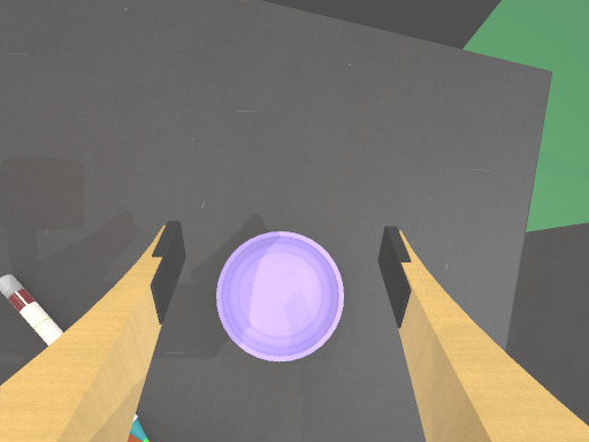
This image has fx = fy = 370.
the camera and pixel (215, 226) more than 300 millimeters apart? Nope
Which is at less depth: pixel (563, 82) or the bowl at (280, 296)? Of the bowl at (280, 296) and pixel (563, 82), the one nearer the lens is the bowl at (280, 296).
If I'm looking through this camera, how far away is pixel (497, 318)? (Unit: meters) The distance between the lens and pixel (497, 318) is 0.250 meters.
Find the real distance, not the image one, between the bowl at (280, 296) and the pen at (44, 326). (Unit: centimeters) The distance of the bowl at (280, 296) from the pen at (44, 326) is about 15.0 centimeters.
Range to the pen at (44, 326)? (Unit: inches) In camera coordinates, the pen at (44, 326) has a depth of 9.2 inches.
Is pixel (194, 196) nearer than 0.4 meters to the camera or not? Yep
